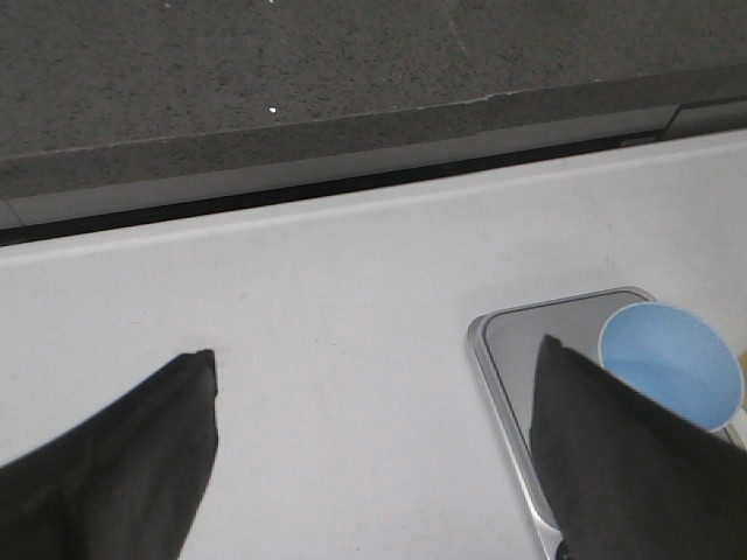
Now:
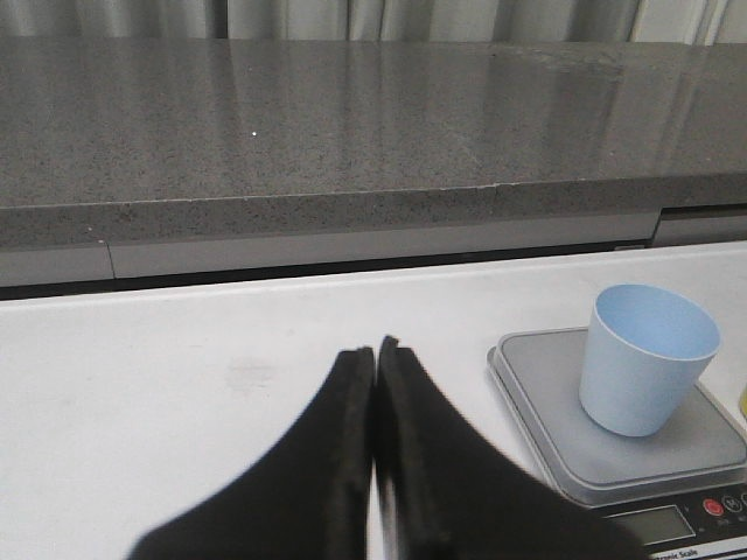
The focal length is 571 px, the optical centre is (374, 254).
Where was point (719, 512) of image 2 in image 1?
hidden
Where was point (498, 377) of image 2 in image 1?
[478, 363]
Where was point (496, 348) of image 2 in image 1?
[478, 328]
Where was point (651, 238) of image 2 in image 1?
[665, 128]
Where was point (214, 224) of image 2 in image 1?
[130, 171]
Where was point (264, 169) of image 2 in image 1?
[186, 81]
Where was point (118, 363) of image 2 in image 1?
[43, 355]
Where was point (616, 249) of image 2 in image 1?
[623, 144]
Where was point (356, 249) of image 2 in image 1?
[315, 174]
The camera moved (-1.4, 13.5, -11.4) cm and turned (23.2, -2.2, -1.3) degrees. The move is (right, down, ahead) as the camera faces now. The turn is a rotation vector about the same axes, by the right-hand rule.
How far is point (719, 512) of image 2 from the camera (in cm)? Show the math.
Same point in image 1: hidden, so can't triangulate
Estimated depth: about 36.3 cm
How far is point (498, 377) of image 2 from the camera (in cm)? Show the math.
Same point in image 1: (478, 363)
Lens distortion: small
With the camera's turn undone = (478, 363) rotated by (-23.2, 2.2, 1.3) degrees = (517, 645)
Disparity in y = 645 - 377 = 268 px
Pixels from centre = 645 - 254 = 391 px
Depth = (focal length * move down - pixels from centre * move ahead) / disparity = (571 * 13.5 - 391 * (-11.4)) / 268 = (7708.5 - (-4457.4)) / 268 = 12165.9 / 268 = 45.4 cm
